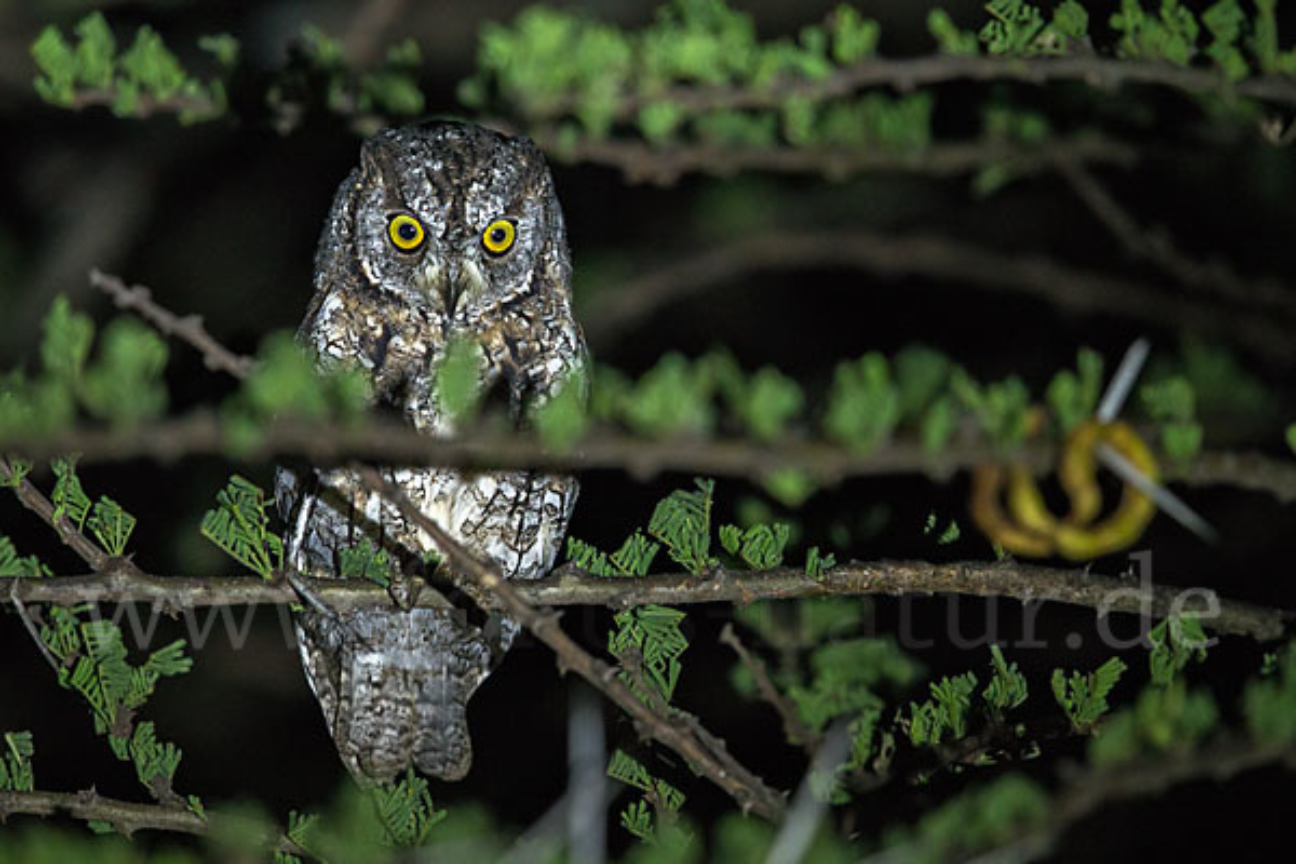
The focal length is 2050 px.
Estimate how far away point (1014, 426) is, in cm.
50.0
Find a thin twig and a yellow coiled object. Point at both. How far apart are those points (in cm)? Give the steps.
Thin twig: at (592, 666), depth ≈ 55.6 cm
Yellow coiled object: at (1081, 495), depth ≈ 50.1 cm
Offset in the image plane ≈ 13.0 cm
Depth offset = 55.6 − 50.1 = 5.5 cm
Straight-line distance = √(offset in the image plane² + depth offset²) = √(13.0² + 5.5²) = 14.1 cm
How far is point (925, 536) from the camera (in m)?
0.67
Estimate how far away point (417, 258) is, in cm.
82.3
